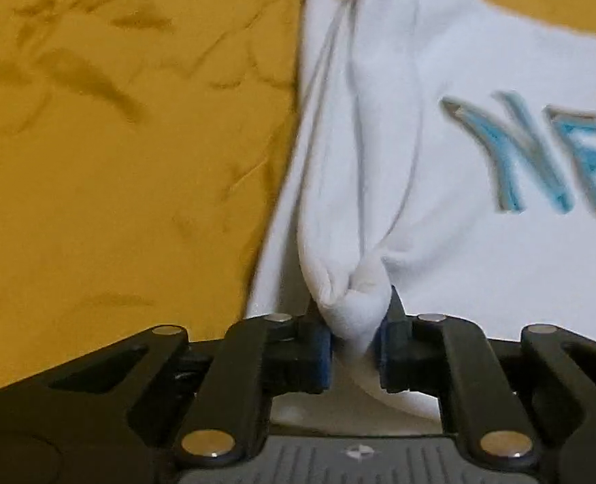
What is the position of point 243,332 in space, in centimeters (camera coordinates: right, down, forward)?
(-1.1, 1.8, 10.3)

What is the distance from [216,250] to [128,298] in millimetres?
40

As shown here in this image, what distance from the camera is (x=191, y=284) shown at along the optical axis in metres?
0.180

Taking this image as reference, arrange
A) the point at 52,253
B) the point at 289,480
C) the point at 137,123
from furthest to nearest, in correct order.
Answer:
the point at 137,123 → the point at 52,253 → the point at 289,480

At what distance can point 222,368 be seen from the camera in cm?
8.7

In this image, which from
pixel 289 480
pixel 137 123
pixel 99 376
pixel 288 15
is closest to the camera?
pixel 289 480

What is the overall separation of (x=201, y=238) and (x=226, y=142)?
0.050 m

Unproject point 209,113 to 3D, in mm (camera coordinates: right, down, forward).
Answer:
(-40, -56, 221)

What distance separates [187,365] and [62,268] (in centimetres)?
8.8

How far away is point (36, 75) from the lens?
18.3cm

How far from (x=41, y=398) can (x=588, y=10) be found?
1.956 ft

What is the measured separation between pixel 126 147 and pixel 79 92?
33 millimetres

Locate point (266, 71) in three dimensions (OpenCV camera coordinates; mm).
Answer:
(-17, -85, 249)

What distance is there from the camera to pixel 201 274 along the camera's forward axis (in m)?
0.183

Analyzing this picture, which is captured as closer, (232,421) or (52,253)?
(232,421)

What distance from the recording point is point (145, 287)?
6.73 inches

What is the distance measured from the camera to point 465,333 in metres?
0.099

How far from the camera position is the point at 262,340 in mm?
99

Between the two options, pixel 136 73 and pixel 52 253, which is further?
pixel 136 73

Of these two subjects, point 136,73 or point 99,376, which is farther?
point 136,73

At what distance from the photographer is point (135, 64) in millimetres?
207

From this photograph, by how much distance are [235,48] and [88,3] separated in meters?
0.079

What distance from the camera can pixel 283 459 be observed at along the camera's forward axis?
63 mm
